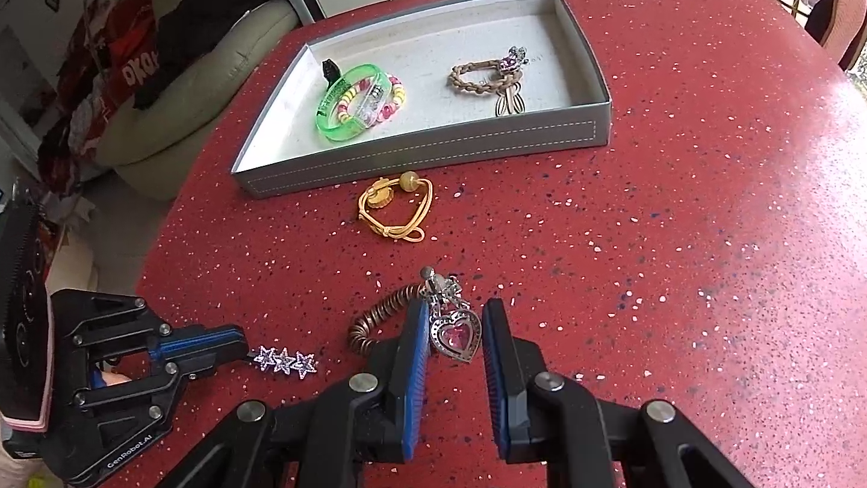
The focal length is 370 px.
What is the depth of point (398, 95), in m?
0.299
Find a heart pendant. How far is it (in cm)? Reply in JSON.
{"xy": [454, 334], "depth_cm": 12.4}
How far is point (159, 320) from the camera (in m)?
0.161
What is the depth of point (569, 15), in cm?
27.5
